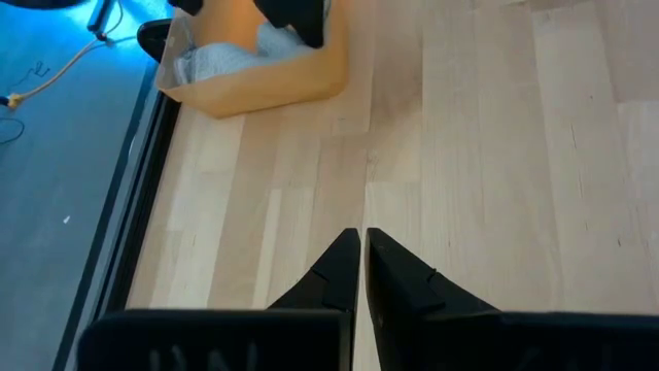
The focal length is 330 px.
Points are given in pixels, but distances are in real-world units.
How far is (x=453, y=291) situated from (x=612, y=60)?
298 millimetres

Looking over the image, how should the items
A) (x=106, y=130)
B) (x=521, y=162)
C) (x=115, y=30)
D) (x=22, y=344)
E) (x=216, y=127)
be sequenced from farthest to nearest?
(x=115, y=30), (x=106, y=130), (x=22, y=344), (x=216, y=127), (x=521, y=162)

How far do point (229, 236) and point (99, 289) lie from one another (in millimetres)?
143

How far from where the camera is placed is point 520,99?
27.0 cm

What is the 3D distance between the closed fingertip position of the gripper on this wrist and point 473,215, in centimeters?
17.1

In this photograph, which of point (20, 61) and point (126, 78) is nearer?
point (126, 78)

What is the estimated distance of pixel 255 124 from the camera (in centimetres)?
35.6

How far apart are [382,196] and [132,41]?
2466mm

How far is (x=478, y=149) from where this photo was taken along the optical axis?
0.876 ft

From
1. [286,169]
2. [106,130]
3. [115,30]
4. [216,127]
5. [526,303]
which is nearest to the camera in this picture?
[526,303]

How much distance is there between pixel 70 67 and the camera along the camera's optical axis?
2.268m

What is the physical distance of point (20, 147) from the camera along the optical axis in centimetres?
212.2

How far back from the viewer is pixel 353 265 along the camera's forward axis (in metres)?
0.077

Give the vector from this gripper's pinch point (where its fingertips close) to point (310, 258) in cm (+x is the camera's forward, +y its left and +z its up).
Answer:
(17.3, 2.9, -3.9)

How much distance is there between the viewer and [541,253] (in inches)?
8.96

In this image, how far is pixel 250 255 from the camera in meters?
0.303

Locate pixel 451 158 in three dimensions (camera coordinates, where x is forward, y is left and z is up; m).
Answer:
(0.272, -0.097, 0.025)

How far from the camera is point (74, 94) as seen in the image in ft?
6.998

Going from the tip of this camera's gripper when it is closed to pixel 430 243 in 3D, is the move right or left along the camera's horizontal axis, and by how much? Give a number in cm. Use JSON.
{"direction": "right", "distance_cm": 6.5}

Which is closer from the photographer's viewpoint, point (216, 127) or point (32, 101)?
point (216, 127)

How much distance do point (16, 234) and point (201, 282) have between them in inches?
88.00

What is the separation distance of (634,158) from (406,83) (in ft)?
0.592

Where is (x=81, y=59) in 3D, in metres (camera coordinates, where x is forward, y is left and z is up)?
(2.254, 1.713, 0.886)

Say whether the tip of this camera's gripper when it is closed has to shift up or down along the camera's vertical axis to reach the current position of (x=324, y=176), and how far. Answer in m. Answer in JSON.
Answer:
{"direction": "up", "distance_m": 0.030}

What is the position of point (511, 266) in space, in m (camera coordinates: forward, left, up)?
(0.231, -0.125, -0.054)

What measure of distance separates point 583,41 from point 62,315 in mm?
2043

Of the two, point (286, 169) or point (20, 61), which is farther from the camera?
point (20, 61)
